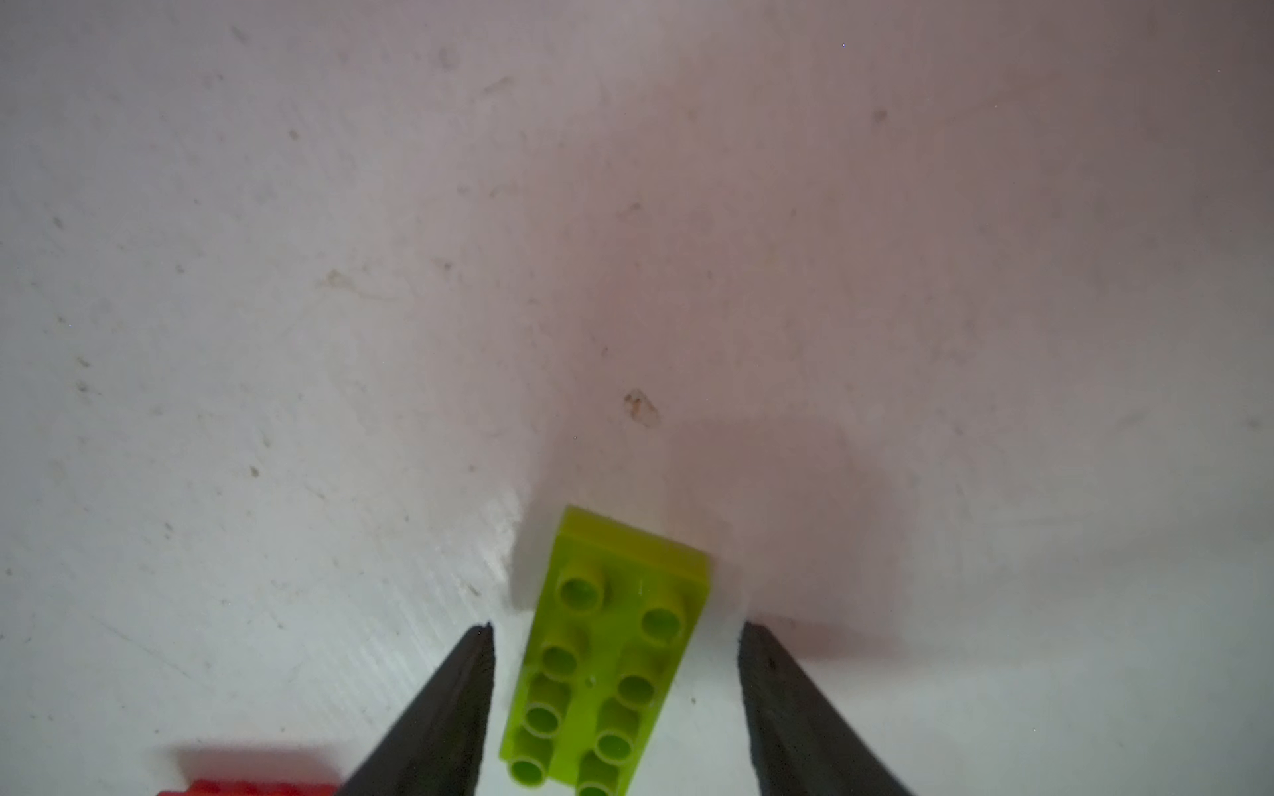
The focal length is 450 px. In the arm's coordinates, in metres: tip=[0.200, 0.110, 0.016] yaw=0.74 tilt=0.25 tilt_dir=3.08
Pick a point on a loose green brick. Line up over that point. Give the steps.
Loose green brick: pixel (614, 655)
Spot straight below the gripper: (607, 650)
Offset right in the picture ≈ 0.003 m
Offset up in the picture ≈ 0.002 m
Picture right, in the arm's axes = (cos(yaw), sin(yaw)) = (cos(0.74), sin(0.74)) = (0.738, 0.674)
Picture up, in the arm's axes = (-sin(yaw), cos(yaw)) = (-0.674, 0.738)
Move = offset right × picture right + offset up × picture up = 0.003 × (0.738, 0.674) + 0.002 × (-0.674, 0.738) = (0.001, 0.003) m
Target = tip + move = (0.200, 0.110) + (0.001, 0.003) = (0.201, 0.113) m
Length of the move = √(0.001² + 0.003²) = 0.003 m
Lined up before moving (within 0.02 m)? 0.003 < 0.02, so yes
